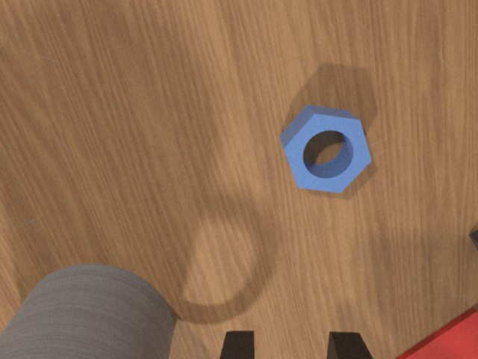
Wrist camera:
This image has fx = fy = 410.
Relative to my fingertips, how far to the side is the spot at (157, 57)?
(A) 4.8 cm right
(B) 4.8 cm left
B
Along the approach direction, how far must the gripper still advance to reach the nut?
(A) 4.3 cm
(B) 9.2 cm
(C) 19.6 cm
B
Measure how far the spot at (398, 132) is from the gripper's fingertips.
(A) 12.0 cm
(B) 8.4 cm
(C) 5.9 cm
A
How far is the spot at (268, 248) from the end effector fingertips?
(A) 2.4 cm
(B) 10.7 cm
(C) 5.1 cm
B
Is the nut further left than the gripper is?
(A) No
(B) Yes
A
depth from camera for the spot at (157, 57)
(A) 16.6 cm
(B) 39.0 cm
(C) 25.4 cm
A
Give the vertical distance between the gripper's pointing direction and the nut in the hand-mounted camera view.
1.0 cm up
